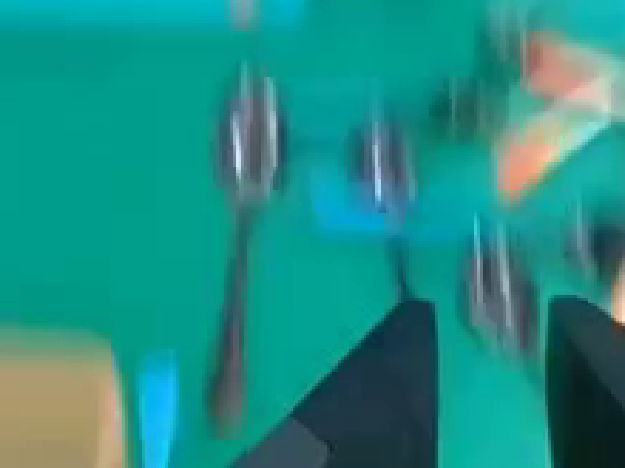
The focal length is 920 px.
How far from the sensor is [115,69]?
0.60 metres

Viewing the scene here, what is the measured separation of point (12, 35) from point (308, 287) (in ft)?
0.92

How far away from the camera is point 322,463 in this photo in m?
0.07

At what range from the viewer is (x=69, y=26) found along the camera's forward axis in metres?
0.62

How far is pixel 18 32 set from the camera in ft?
2.04

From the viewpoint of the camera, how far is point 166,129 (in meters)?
0.57

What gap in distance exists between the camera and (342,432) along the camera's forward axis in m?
0.07

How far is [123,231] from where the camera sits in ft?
1.72

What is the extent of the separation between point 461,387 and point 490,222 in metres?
0.10

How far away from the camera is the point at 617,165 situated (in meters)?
0.54

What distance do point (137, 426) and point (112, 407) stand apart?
0.05m

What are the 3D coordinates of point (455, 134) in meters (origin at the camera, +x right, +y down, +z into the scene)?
(0.089, -0.061, 0.557)

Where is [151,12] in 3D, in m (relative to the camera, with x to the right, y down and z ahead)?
(-0.107, -0.150, 0.627)

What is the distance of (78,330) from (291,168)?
0.15 metres

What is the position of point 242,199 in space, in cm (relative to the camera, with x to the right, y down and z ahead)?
(-3.8, -2.0, 53.3)

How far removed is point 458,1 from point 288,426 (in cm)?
59.1

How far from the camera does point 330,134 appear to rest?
0.56 metres
